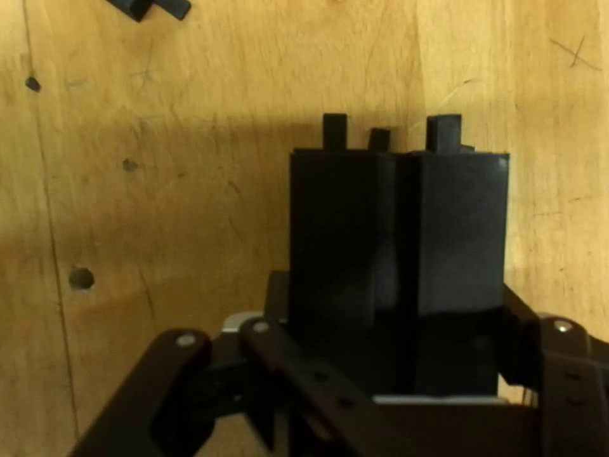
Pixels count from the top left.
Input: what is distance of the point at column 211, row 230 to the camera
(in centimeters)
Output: 18.8 centimeters
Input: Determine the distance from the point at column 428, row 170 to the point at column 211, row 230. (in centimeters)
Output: 9.5 centimeters
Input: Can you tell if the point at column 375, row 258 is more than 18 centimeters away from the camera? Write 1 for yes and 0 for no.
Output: 0
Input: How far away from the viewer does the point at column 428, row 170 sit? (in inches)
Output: 5.0 inches
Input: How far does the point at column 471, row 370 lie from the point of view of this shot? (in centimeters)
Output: 13.4 centimeters
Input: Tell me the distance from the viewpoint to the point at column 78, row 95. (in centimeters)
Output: 18.1 centimeters
